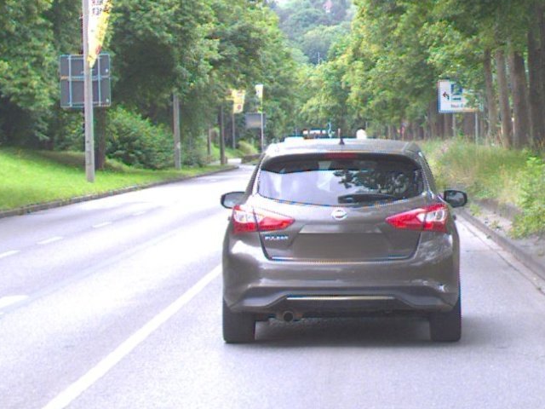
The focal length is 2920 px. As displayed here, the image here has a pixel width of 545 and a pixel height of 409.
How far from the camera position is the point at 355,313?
2041 cm

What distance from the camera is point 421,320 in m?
21.2

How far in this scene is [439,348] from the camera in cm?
2125

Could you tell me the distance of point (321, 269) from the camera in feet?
67.1
